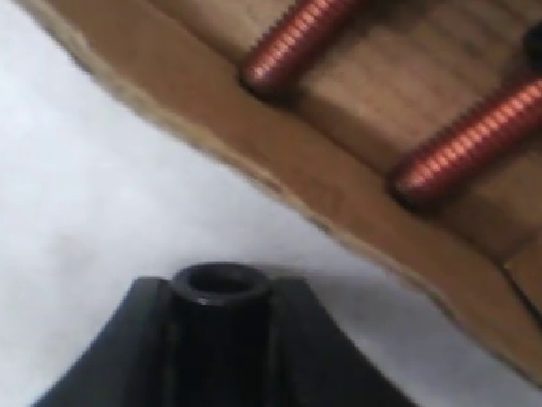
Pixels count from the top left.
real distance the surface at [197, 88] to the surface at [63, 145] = 4 cm
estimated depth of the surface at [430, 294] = 10 cm
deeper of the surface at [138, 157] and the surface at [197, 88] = the surface at [138, 157]
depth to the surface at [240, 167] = 9 cm
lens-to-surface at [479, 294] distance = 11 cm
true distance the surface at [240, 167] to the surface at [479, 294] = 4 cm
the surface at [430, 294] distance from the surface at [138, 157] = 6 cm
